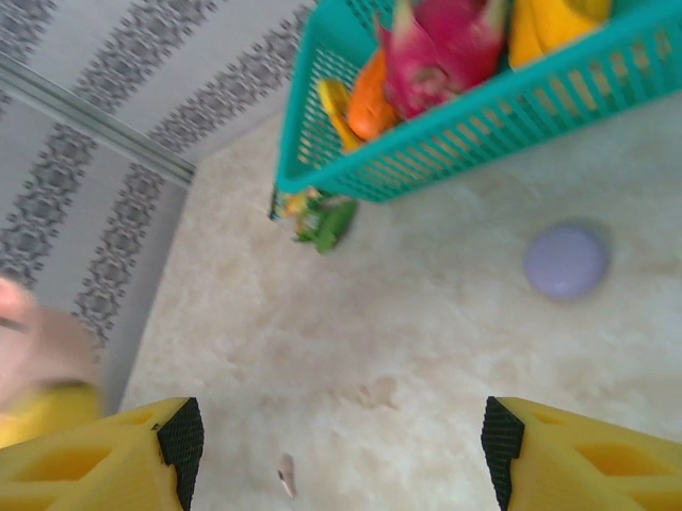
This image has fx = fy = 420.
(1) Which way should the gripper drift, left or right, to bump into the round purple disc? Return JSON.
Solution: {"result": "right"}
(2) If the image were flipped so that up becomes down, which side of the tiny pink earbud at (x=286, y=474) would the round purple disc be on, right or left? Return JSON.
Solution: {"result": "right"}
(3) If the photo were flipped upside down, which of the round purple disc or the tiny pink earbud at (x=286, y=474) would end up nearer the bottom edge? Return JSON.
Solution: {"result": "the round purple disc"}
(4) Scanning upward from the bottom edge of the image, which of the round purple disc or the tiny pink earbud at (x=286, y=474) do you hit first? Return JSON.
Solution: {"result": "the tiny pink earbud"}
